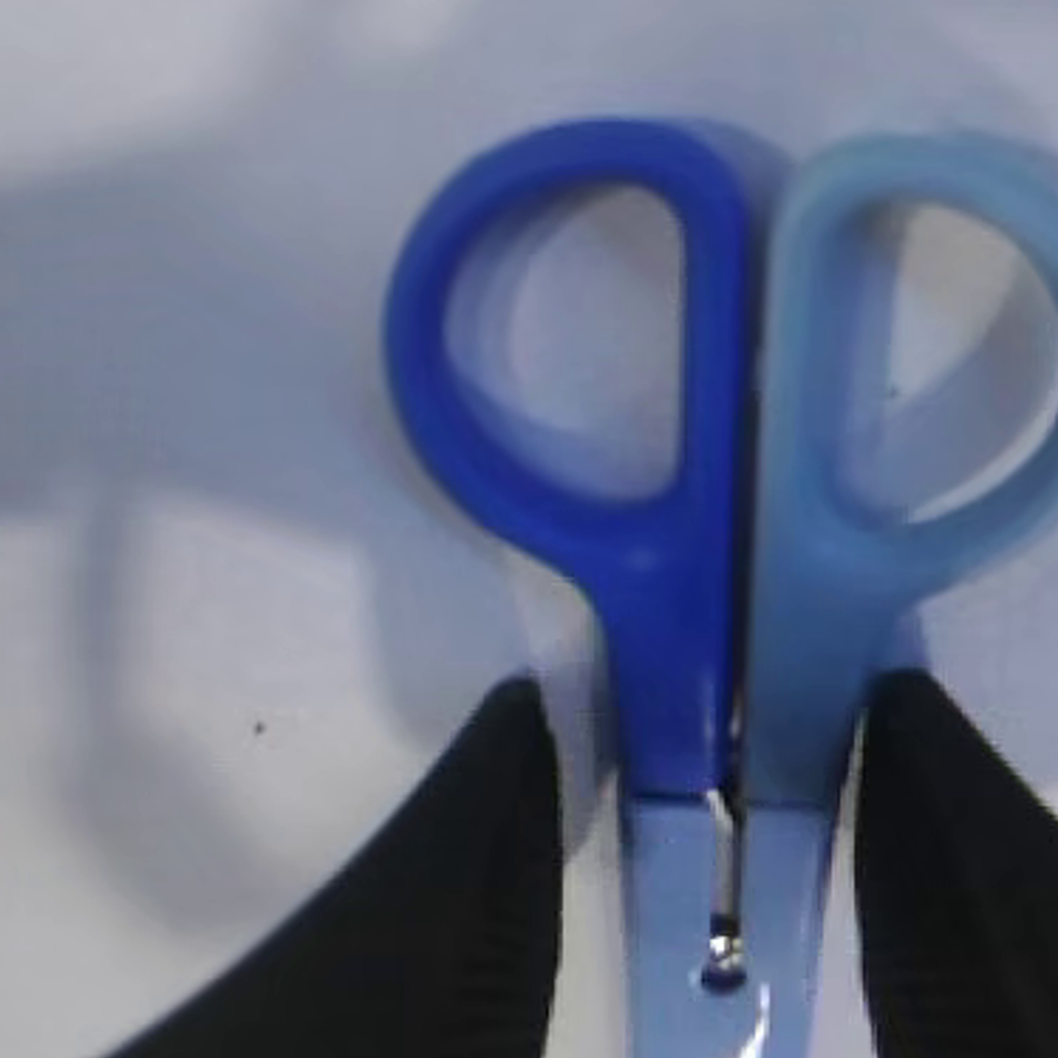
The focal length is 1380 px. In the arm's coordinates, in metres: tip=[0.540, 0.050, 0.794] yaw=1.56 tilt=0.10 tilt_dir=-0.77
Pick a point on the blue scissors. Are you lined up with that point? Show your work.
Blue scissors: pixel (751, 592)
Where the gripper would land: (703, 719)
Error right in the image ≈ 0.004 m
Error up in the image ≈ 0.017 m
Image right, in the arm's axes = (cos(yaw), sin(yaw)) = (cos(1.56), sin(1.56)) = (0.011, 1.000)
Image up, in the arm's axes = (-sin(yaw), cos(yaw)) = (-1.000, 0.011)
Move = error right × image right + error up × image up = 0.004 × (0.011, 1.000) + 0.017 × (-1.000, 0.011) = (-0.017, 0.004) m
Target = tip + move = (0.540, 0.050) + (-0.017, 0.004) = (0.523, 0.054) m
Length of the move = √((-0.017)² + 0.004²) = 0.017 m
Lined up (within 0.02 m)? 0.017 < 0.02, so yes
